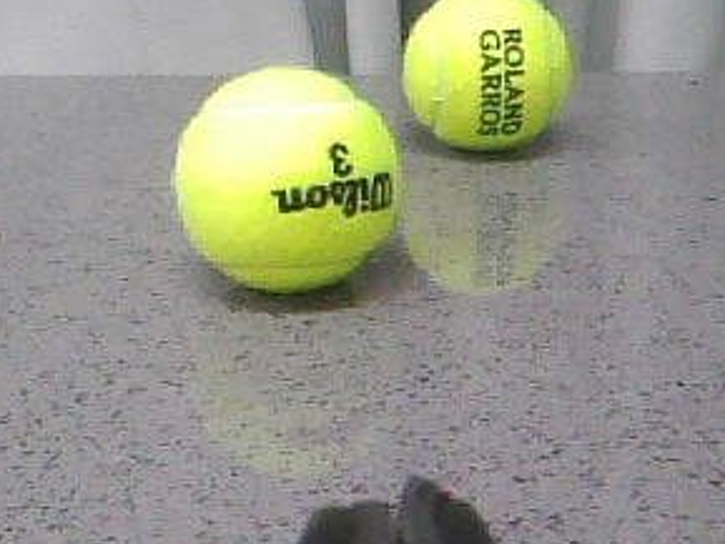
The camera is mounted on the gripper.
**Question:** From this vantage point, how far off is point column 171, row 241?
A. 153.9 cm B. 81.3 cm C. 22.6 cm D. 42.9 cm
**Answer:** D

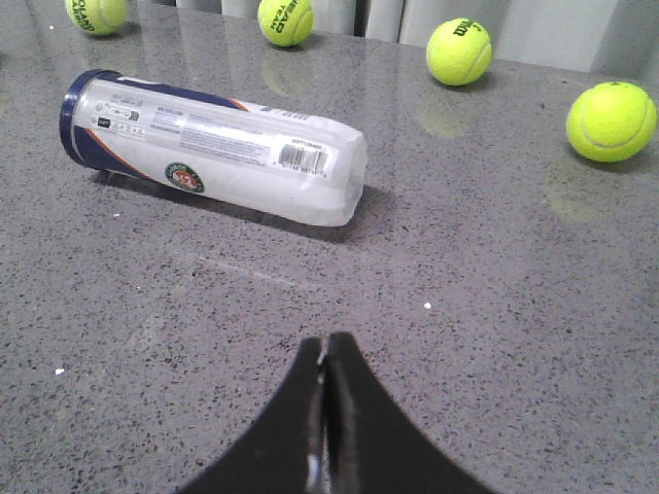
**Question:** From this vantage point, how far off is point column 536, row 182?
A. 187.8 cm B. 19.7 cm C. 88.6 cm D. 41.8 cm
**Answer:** D

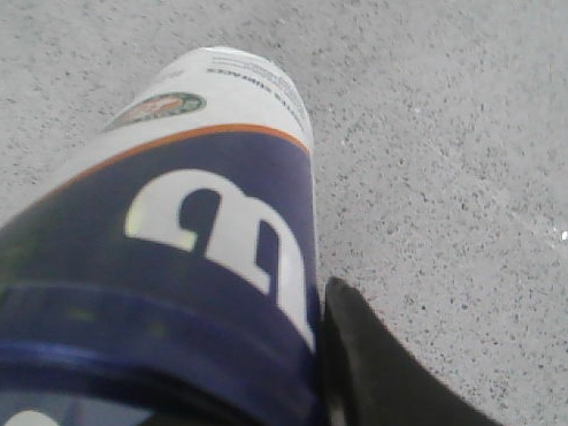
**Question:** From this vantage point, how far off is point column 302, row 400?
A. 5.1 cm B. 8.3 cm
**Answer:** B

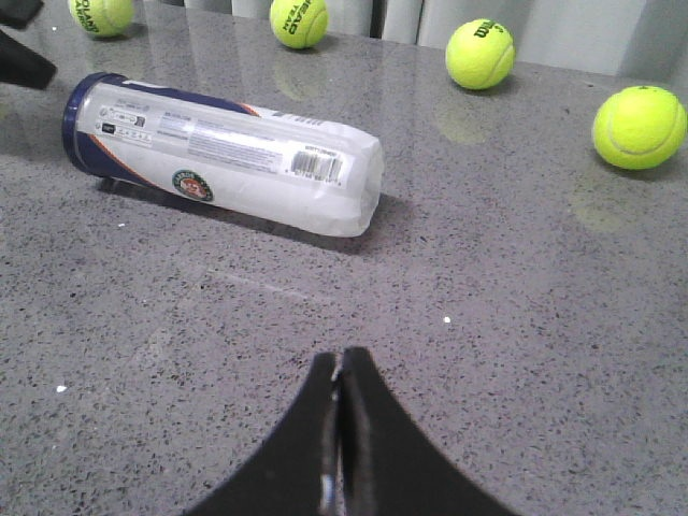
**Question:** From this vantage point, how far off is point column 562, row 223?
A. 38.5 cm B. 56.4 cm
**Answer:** A

